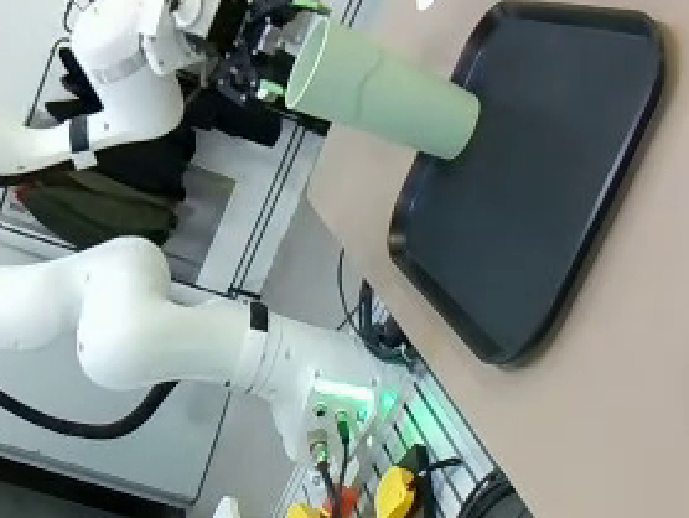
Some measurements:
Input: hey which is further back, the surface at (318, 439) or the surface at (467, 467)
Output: the surface at (318, 439)
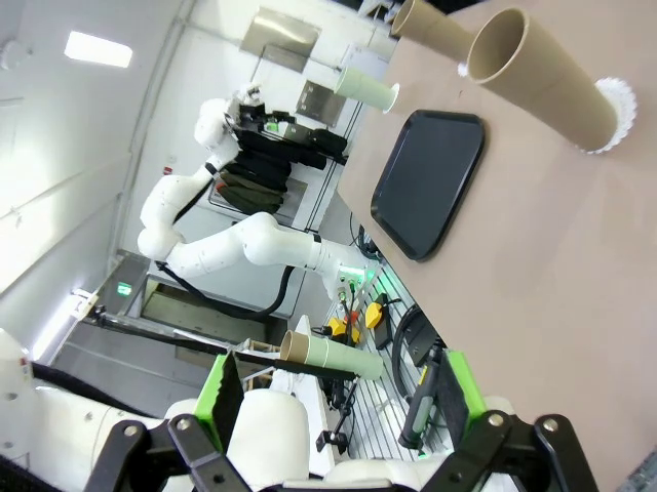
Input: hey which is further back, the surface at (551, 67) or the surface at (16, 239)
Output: the surface at (16, 239)
